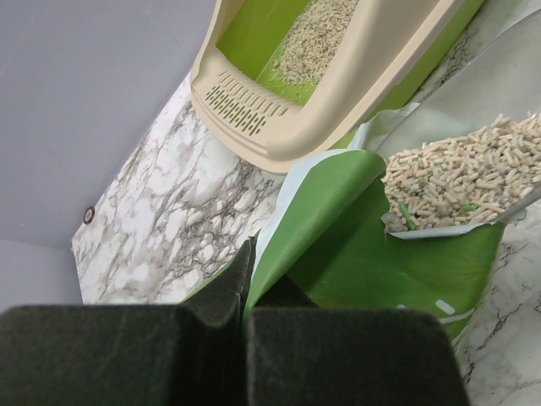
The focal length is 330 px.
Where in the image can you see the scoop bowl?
(461, 182)

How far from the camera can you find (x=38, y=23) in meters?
0.498

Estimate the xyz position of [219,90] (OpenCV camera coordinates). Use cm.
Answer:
(-6.4, -14.0, 39.9)

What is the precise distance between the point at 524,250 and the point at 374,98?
0.548 ft

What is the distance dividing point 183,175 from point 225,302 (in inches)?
19.45

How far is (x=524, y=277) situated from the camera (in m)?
0.249

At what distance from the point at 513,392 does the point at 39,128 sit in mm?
736

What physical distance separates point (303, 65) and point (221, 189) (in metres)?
0.206

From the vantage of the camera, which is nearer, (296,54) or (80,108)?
(296,54)

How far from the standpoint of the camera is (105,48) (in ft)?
1.843

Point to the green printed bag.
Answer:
(355,245)

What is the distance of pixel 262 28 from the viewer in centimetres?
46.7

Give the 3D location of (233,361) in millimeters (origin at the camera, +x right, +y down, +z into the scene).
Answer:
(-7, 28, 60)

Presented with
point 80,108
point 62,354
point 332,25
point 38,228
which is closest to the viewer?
point 62,354

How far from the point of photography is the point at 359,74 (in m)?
0.270

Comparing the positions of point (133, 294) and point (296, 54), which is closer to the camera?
point (296, 54)

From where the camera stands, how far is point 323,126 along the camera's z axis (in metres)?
0.286

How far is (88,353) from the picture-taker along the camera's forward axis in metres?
0.031

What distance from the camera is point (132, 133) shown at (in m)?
0.676
